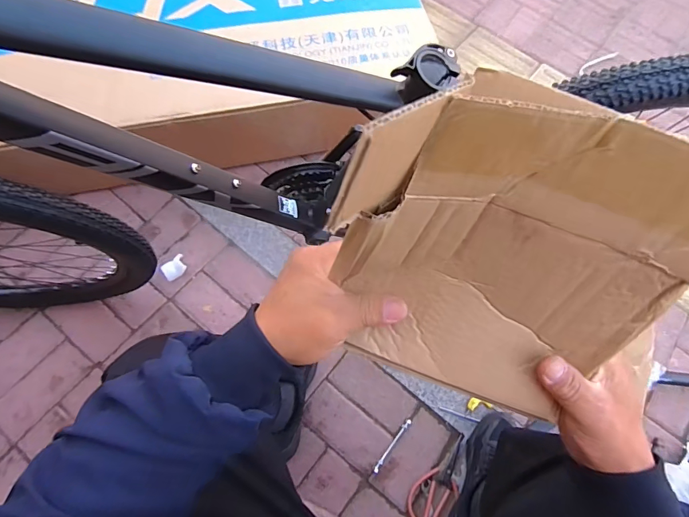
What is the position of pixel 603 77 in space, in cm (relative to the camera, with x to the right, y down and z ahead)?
(27.8, -19.4, 42.3)

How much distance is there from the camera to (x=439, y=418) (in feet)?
2.926

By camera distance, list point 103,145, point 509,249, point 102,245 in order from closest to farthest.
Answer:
point 509,249 → point 103,145 → point 102,245

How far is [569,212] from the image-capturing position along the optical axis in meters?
0.241

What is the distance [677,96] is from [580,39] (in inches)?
45.01

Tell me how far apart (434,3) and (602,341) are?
138.6 centimetres

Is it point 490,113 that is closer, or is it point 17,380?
point 490,113

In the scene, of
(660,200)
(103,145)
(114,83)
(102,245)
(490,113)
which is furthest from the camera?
(114,83)

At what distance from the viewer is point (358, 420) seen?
0.890 metres

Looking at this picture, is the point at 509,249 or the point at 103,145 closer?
the point at 509,249

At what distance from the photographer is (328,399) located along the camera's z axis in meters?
0.907

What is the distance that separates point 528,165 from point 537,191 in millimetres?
21

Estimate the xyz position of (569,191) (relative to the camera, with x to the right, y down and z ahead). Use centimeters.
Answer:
(13.2, -3.9, 23.3)

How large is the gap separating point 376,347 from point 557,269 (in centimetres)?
14.9

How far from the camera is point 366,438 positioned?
875mm

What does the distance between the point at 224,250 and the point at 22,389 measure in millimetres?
504

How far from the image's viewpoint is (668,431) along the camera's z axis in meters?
0.874

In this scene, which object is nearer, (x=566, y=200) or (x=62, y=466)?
(x=566, y=200)

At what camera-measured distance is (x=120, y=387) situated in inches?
13.21

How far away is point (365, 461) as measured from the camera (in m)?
0.856

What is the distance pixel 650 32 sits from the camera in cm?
132.1

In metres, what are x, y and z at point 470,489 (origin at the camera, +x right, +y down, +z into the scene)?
(0.241, 0.439, 0.762)

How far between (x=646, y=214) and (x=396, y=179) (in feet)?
0.482
